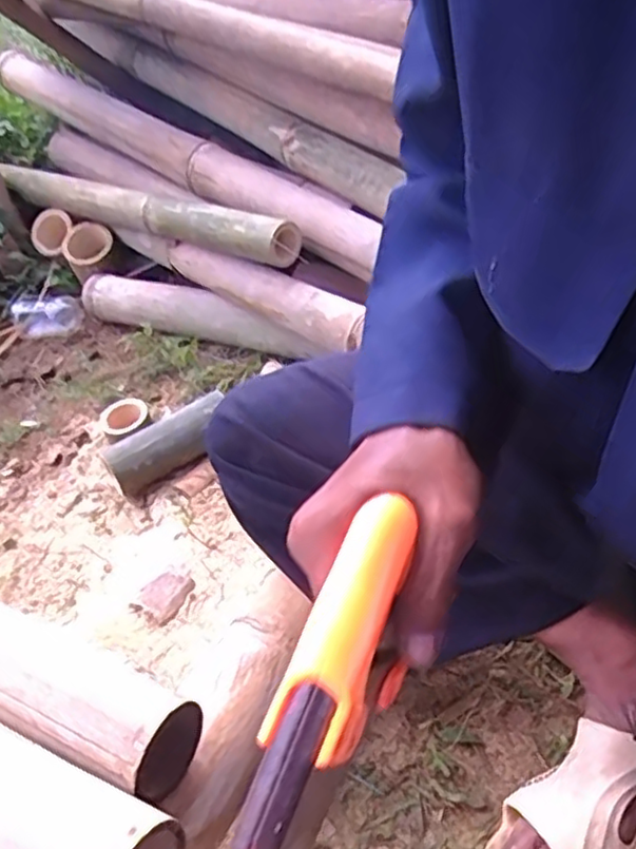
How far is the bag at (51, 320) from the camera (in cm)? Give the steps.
Opposite edges: (10, 316), (84, 315)
Real size ≈ 12.0 cm
Size in the image = √((84 - 10)² + (316 - 315)²) = 74 px
Focal length ≈ 700 px
Depth = focal length × real size / size in the image = 700 × 12.0 / 74 = 113.5 cm
